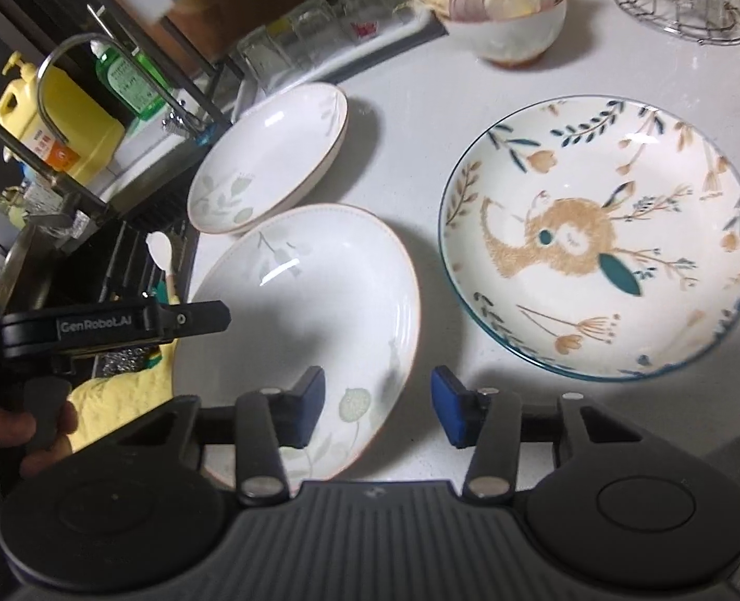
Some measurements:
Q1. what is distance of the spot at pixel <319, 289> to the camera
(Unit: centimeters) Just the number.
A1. 27.3

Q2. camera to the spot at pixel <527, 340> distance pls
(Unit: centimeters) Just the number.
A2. 17.6

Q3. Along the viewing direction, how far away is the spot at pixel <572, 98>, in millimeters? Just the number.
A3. 205

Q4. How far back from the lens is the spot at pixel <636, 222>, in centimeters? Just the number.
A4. 17.9

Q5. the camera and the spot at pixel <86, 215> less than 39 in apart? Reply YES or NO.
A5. YES.

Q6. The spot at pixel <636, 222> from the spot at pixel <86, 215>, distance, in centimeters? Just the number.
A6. 80.9

